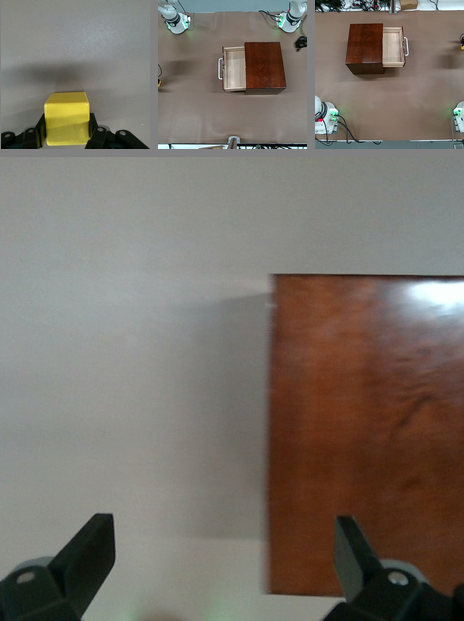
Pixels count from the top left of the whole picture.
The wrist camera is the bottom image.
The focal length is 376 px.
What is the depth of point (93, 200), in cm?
55.3
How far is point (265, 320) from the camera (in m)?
0.57
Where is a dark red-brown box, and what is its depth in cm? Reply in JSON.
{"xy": [394, 429], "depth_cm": 37.5}
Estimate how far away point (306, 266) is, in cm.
55.4
